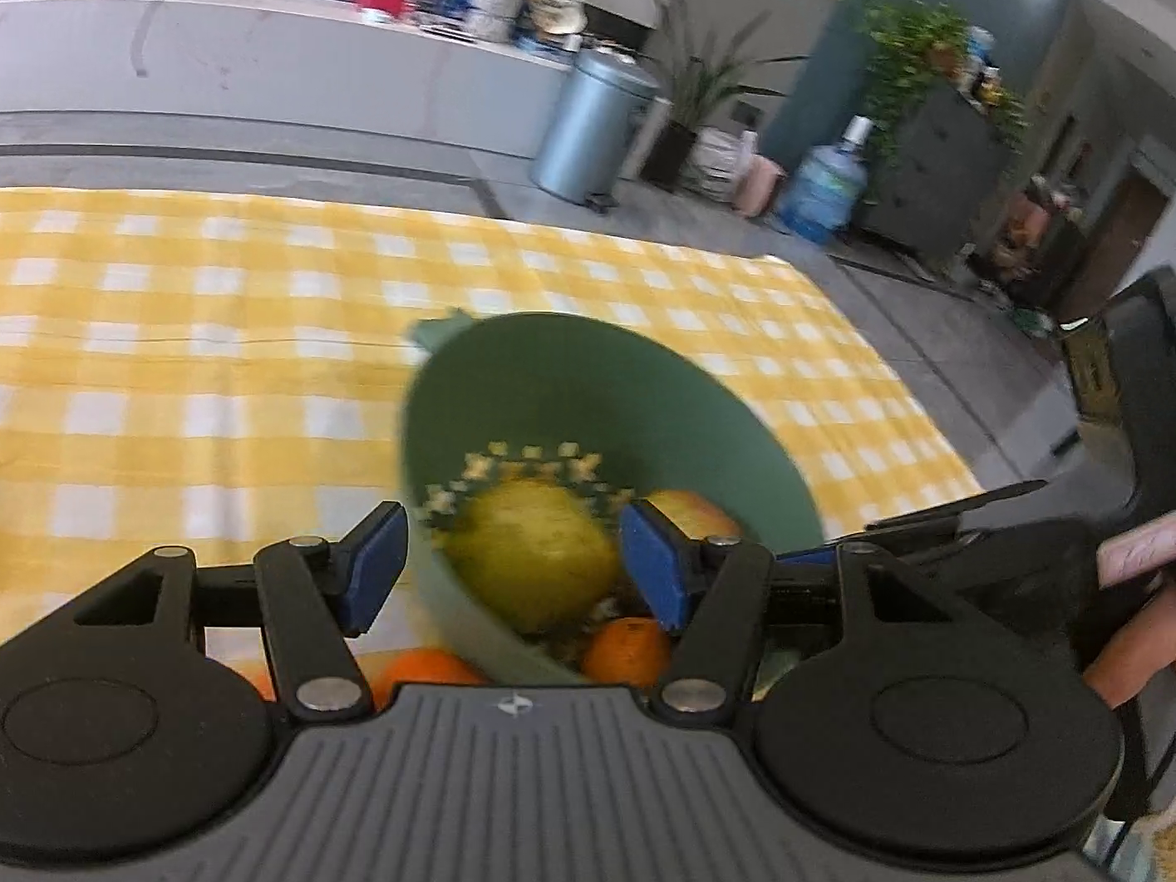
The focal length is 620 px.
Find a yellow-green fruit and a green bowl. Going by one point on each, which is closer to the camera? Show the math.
Yellow-green fruit: at (527, 544), depth: about 22.6 cm
Green bowl: at (518, 379), depth: about 29.8 cm
Comparison: 22.6 < 29.8
Closer to the camera: yellow-green fruit
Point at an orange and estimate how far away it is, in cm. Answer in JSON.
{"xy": [628, 649], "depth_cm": 21.4}
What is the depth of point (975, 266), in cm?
357.5
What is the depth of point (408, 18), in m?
1.47
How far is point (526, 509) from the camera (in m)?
0.23
